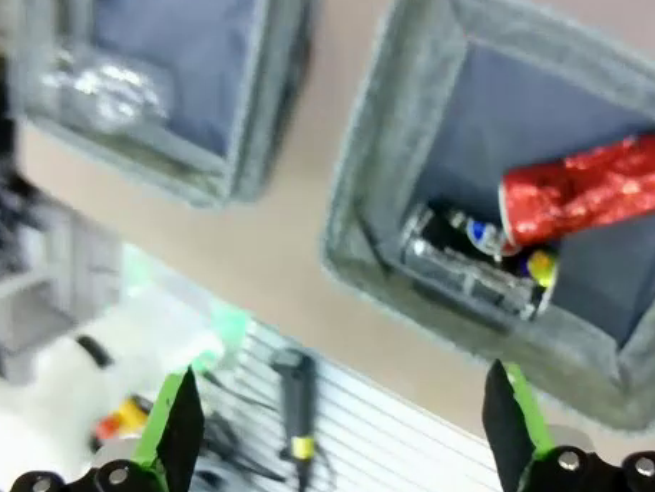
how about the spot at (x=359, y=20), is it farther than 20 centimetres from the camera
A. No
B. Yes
B
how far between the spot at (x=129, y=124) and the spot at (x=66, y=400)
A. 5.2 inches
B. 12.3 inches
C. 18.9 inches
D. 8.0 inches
B
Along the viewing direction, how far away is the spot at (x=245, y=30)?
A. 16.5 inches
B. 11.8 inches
A
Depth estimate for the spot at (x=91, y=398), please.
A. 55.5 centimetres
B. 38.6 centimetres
A
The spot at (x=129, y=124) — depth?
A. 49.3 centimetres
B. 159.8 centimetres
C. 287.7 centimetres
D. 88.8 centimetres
A
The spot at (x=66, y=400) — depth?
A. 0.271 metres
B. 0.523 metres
B
